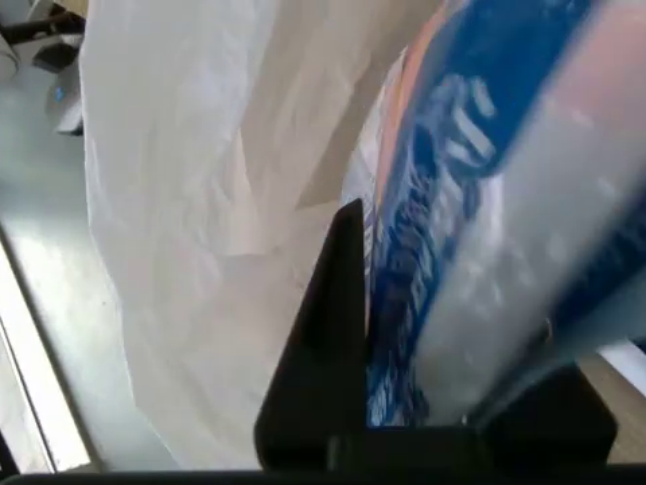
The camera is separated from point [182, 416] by 17.9 centimetres.
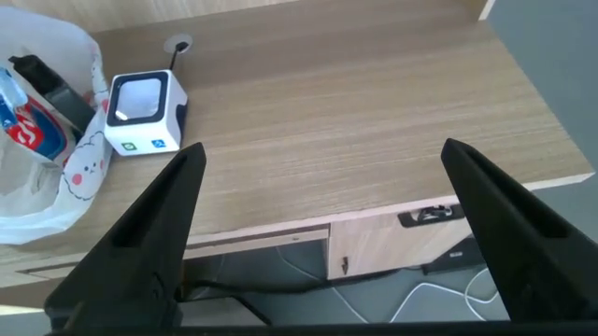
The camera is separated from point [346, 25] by 57.4 centimetres.
